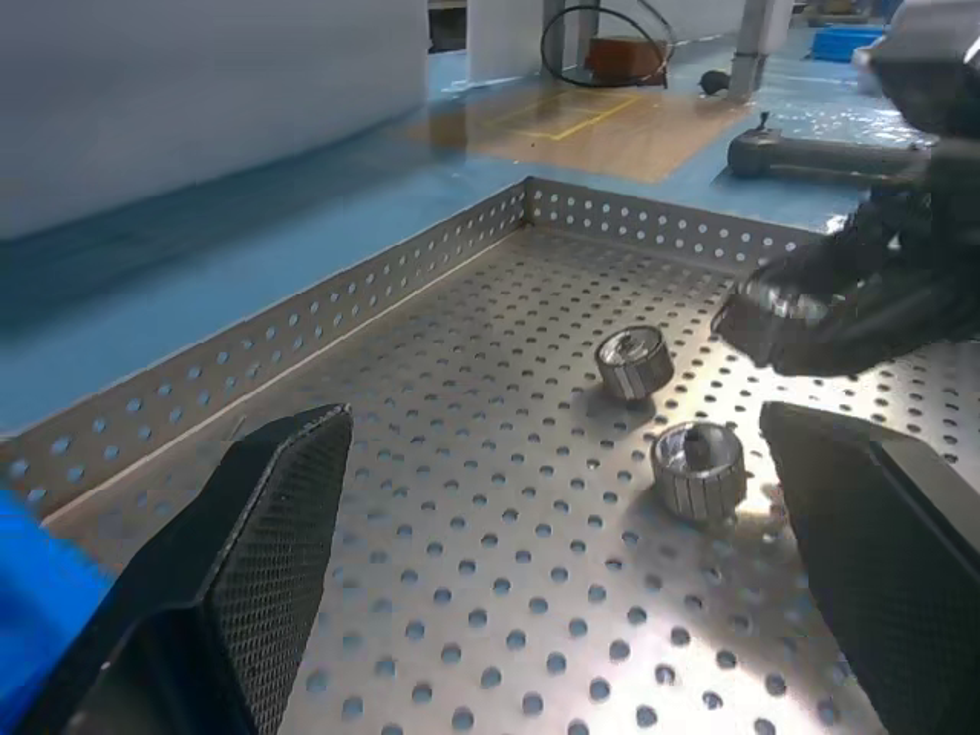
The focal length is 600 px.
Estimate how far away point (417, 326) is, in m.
0.36
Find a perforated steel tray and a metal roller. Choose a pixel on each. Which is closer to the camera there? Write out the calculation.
Perforated steel tray: at (515, 590), depth ≈ 20.9 cm
Metal roller: at (634, 363), depth ≈ 27.9 cm
Comparison: 20.9 < 27.9
Closer to the camera: perforated steel tray
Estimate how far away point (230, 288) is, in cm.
39.7
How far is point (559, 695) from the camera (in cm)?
17.9
